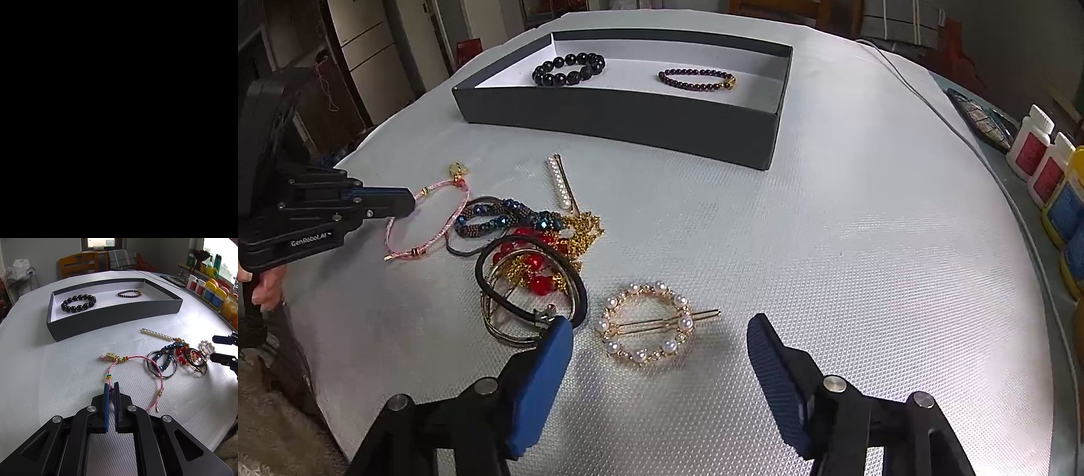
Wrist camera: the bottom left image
Operator: Which is closer to where the photo was taken from, the pearl bar clip at pixel <157, 334> or the wooden chair at pixel <79, 265>?
Robot: The pearl bar clip.
Operator: Which is closer to where the photo was taken from, the point at <74, 426> or the dark tray at pixel <112, 318>?
Robot: The point at <74, 426>.
Operator: Which is closer to where the photo was taken from, the point at <39, 304> or the point at <89, 377>?
Robot: The point at <89, 377>.
Operator: Which is closer to where the photo was taken from, the point at <104, 310> or the point at <148, 333>?
Robot: The point at <104, 310>.
Operator: Give me the direct distance from the pearl bar clip at pixel <157, 334> to the wooden chair at pixel <79, 265>. Roughly is fine.
Robot: About 1232 mm.
